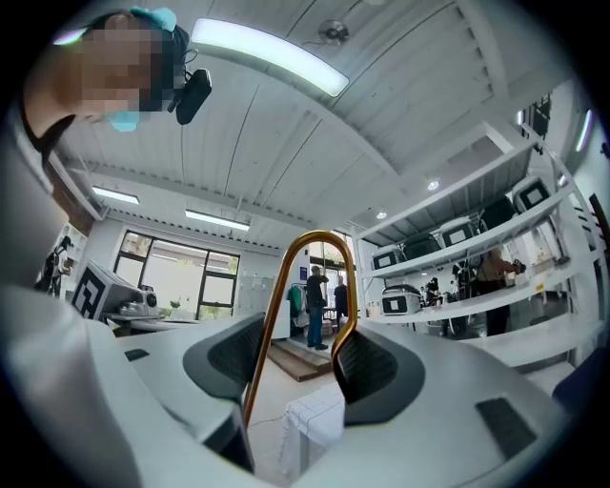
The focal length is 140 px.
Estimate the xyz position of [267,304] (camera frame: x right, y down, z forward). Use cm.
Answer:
(-92.5, 151.8, 332.3)

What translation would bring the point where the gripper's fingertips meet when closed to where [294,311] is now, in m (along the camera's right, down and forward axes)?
(-0.265, 1.820, 3.612)

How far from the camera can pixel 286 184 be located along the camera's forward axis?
2040 millimetres

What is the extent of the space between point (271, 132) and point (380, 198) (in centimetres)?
170.1

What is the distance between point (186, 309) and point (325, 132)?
160.86 inches

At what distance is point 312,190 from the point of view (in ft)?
7.118

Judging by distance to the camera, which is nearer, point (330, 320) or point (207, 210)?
point (207, 210)

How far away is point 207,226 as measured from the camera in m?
3.035

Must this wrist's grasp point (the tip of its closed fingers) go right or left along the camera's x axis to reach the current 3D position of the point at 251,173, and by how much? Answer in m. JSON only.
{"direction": "left", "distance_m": 0.741}

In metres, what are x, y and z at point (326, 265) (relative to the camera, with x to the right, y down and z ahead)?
(0.755, 0.790, 4.971)

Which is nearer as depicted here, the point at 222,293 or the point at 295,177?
the point at 295,177

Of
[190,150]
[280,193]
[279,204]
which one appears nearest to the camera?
[190,150]

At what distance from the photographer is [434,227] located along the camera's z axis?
4.192 ft

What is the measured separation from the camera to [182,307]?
2.470 m

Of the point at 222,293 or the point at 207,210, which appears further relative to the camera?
the point at 222,293

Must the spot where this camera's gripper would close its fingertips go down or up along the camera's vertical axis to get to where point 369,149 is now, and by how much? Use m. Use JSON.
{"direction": "up", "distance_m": 1.093}

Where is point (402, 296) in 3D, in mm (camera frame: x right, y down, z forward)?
(806, 445, 1013)

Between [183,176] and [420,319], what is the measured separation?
10.462 ft

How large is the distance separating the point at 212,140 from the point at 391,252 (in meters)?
2.285

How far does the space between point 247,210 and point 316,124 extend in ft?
5.481

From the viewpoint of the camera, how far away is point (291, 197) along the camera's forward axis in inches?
90.72

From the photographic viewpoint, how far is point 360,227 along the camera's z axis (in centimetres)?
557.1

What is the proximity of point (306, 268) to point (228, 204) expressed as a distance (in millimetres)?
3097

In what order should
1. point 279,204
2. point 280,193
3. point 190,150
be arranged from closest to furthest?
point 190,150 → point 280,193 → point 279,204

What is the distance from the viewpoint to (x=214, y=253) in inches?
141.48

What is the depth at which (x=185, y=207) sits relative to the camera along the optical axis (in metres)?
2.345

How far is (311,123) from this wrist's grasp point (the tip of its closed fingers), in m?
1.736
